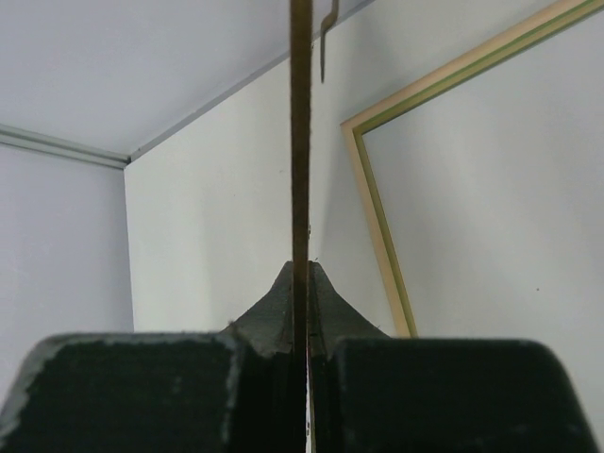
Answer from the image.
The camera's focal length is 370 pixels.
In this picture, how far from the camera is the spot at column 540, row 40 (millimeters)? 376 mm
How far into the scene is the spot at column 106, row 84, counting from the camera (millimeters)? 618 mm
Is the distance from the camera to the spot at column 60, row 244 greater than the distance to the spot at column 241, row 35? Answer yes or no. yes
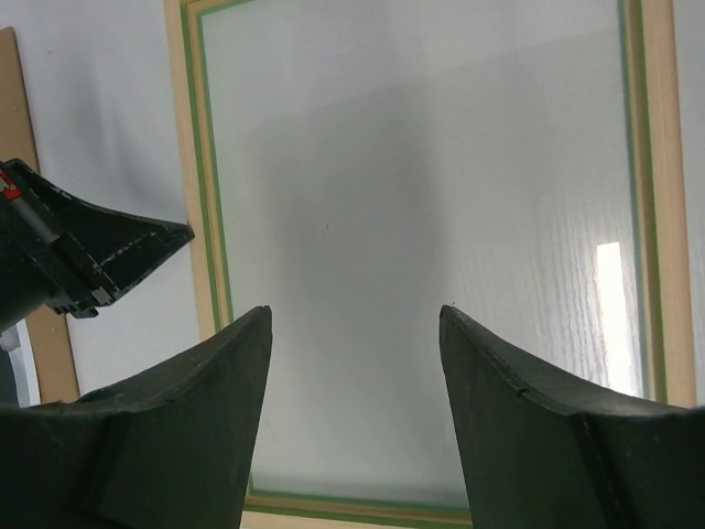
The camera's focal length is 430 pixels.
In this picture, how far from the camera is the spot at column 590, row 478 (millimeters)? 56 mm
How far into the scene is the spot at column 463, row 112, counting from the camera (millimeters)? 311 mm
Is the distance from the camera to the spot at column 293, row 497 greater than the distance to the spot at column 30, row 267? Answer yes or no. yes
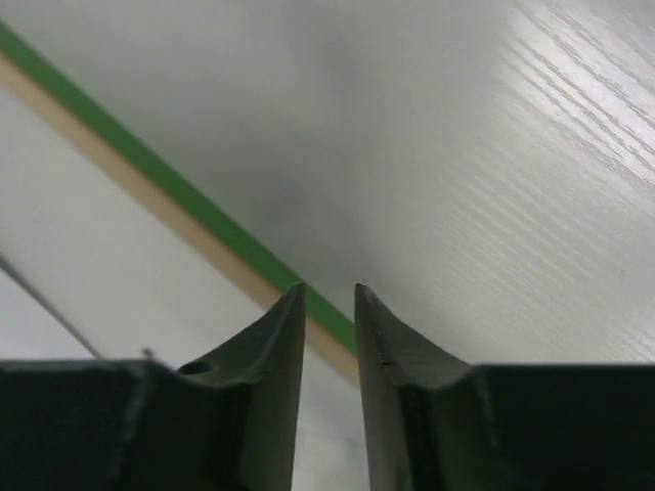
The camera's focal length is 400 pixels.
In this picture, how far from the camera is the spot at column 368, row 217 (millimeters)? 178 mm
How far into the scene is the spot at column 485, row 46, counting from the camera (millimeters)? 139 mm
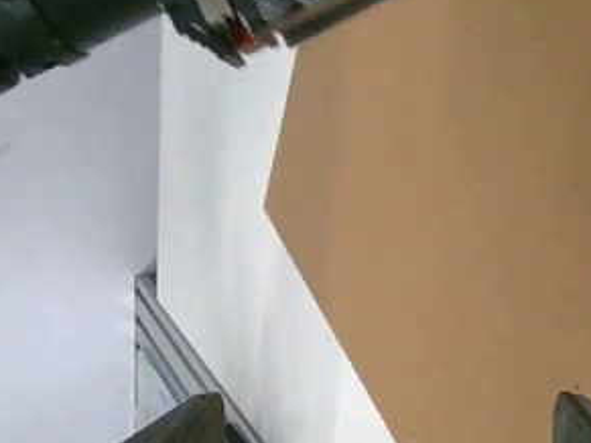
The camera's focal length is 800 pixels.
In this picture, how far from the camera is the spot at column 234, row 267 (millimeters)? 544 mm
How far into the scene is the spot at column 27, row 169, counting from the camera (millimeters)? 692 mm
